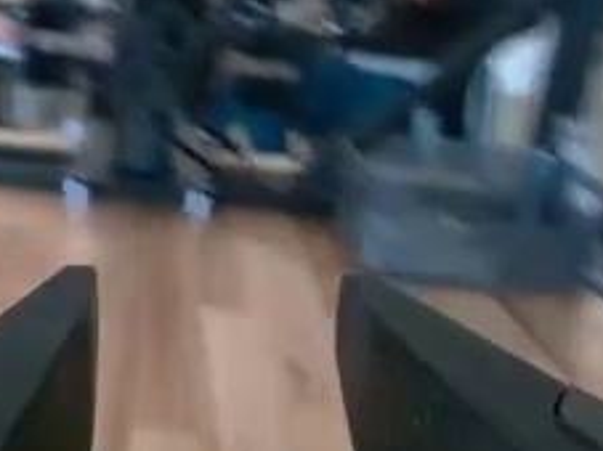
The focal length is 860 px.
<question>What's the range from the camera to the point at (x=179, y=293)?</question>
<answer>594 mm</answer>
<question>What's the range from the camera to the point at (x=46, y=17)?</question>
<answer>518 mm</answer>
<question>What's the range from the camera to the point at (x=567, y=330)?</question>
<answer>648 mm</answer>
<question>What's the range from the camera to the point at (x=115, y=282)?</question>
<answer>595 mm</answer>
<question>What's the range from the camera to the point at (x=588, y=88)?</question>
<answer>799 mm</answer>
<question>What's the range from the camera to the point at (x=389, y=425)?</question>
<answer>94 mm</answer>
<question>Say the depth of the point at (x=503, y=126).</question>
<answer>832 mm</answer>
